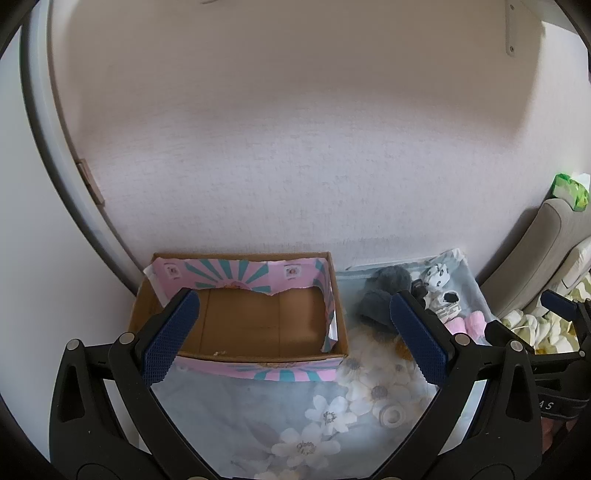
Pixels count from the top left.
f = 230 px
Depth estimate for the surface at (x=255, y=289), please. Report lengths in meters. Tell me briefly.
Its depth is about 0.438m.
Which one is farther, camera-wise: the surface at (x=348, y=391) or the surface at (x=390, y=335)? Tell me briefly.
It would be the surface at (x=390, y=335).
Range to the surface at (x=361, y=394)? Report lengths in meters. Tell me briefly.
Approximately 0.319m.
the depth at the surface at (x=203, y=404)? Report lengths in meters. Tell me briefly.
Its depth is about 0.302m.
